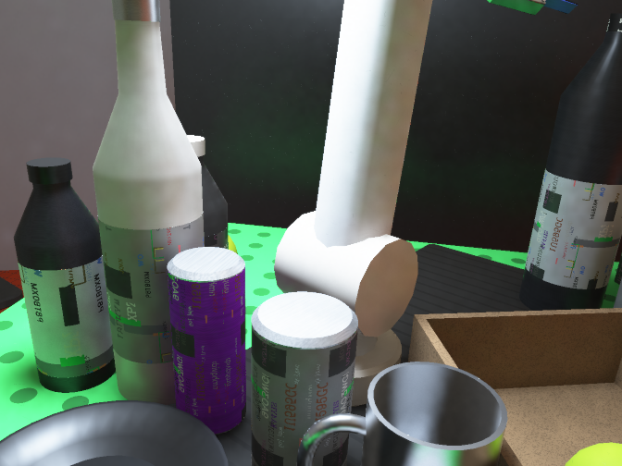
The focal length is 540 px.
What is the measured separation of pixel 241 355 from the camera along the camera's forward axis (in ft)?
1.265

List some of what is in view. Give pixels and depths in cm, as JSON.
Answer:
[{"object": "bottle", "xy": [590, 174], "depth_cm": 52.9}, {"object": "can", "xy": [300, 386], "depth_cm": 30.8}, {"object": "mug", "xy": [412, 465], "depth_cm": 25.7}]

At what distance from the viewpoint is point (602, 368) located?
1.529 ft

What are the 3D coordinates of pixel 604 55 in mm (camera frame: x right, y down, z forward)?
(282, -171, 517)

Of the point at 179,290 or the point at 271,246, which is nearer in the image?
the point at 179,290

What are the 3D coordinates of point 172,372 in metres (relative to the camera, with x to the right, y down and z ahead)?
(-0.109, 0.110, 0.419)

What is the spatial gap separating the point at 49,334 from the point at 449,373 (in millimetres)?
306

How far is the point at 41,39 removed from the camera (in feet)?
7.806

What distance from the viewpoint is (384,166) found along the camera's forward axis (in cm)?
39.4

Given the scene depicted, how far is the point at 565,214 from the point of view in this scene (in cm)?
55.3

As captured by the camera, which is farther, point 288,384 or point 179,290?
point 179,290

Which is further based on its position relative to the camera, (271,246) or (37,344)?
(271,246)

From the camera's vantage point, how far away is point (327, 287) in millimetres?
406

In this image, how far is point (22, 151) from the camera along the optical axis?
2.532 meters

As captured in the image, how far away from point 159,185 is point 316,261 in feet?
0.423

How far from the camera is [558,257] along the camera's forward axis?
22.35 inches

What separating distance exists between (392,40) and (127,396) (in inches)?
13.33

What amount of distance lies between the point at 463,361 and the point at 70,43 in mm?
2474
